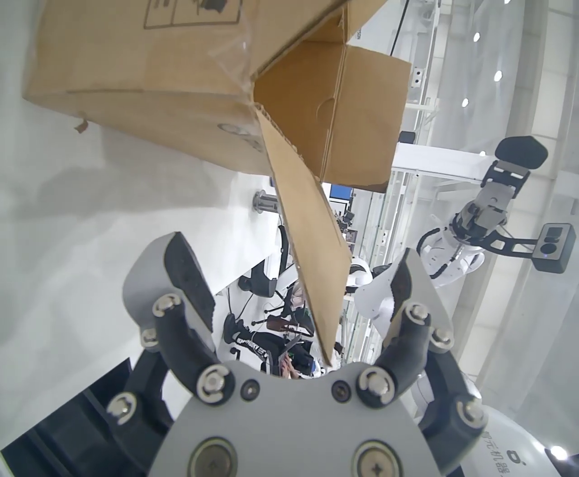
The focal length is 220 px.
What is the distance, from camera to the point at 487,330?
3764 mm

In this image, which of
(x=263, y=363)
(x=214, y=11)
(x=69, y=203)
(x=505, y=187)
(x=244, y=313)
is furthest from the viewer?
(x=244, y=313)

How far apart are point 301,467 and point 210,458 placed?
0.021m

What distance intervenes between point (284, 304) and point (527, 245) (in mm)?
2838

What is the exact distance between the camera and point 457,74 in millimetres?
4203

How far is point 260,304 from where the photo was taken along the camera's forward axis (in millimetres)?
3140

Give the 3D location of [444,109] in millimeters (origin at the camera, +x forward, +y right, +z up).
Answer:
(4432, 3183, 2770)

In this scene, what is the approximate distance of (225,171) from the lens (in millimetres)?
373

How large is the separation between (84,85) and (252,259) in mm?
506

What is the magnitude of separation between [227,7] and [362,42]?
4063 mm

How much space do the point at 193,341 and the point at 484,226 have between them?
0.391 m

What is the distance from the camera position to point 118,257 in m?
0.212

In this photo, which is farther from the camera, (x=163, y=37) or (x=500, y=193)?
(x=500, y=193)

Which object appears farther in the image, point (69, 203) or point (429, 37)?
point (429, 37)

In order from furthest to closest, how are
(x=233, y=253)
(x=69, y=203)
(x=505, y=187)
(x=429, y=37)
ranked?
1. (x=429, y=37)
2. (x=233, y=253)
3. (x=505, y=187)
4. (x=69, y=203)

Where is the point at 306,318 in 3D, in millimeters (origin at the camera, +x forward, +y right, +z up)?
(3034, 152, -1133)

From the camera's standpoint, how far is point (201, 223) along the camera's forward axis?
337 mm

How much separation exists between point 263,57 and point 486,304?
511.9 cm

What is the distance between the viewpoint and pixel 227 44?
0.082m

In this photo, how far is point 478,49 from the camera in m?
3.914

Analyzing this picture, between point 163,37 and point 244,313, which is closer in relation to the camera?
point 163,37

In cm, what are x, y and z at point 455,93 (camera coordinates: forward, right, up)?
(430.2, 336.9, 307.8)

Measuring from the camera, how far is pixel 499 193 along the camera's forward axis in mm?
295
